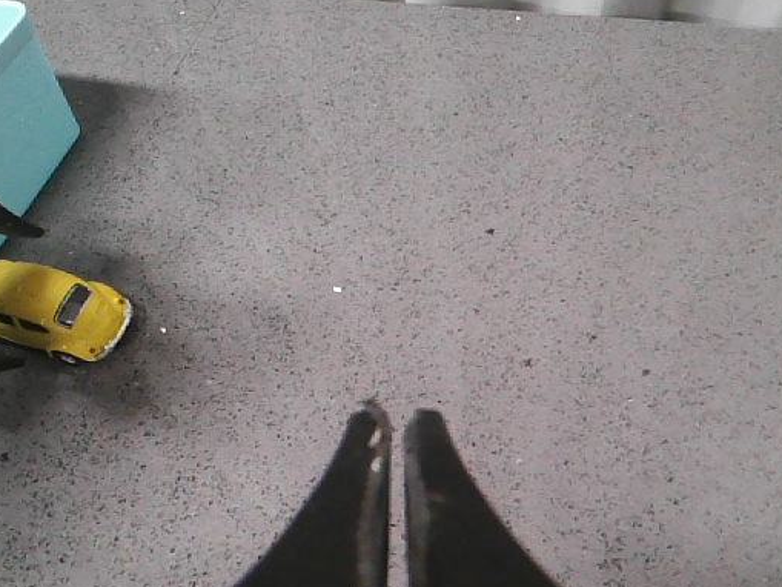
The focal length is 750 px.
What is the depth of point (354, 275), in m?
0.45
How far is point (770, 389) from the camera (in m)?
0.38
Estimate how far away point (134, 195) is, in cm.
51.4
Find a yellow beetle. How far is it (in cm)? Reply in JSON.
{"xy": [23, 303], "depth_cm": 42.1}
